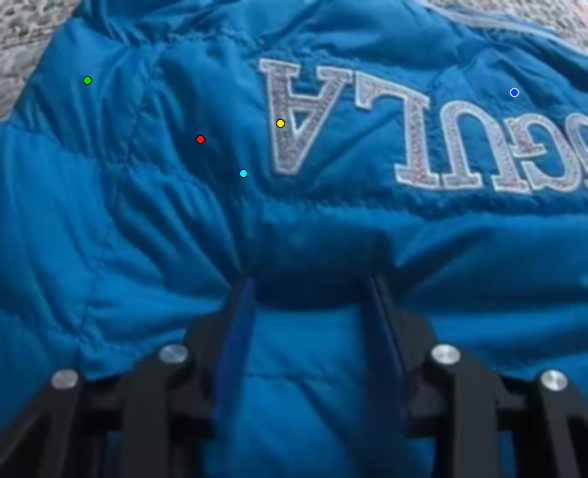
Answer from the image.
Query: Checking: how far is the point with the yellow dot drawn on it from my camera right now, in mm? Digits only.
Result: 136
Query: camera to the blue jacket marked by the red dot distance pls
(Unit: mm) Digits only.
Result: 132
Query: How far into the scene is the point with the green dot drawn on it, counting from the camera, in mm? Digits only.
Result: 130
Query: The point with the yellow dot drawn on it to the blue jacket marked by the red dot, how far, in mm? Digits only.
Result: 31
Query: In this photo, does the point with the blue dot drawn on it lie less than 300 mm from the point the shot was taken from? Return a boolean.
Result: true
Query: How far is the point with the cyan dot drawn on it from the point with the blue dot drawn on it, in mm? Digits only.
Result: 149
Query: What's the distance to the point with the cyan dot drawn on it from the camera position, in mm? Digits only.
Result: 131
